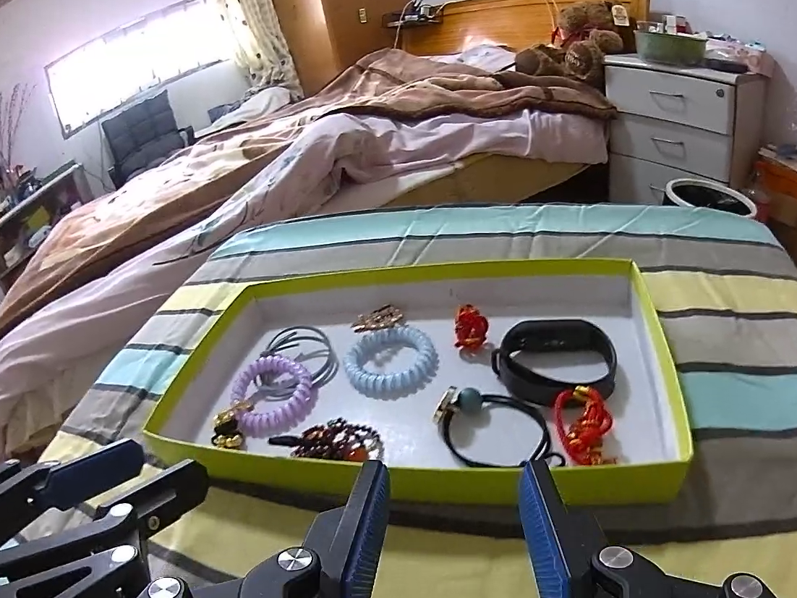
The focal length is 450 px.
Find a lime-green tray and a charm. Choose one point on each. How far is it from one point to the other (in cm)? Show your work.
Lime-green tray: at (649, 439), depth ≈ 19.8 cm
Charm: at (472, 329), depth ≈ 25.8 cm
Offset across the image ≈ 10.0 cm
Depth offset = 25.8 − 19.8 = 6.0 cm
Distance = √(offset across the image² + depth offset²) = √(10.0² + 6.0²) = 11.7 cm
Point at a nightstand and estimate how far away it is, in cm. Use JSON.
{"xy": [685, 122], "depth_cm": 93.7}
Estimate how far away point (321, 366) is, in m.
0.275
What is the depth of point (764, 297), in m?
0.259
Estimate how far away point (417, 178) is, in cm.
89.0
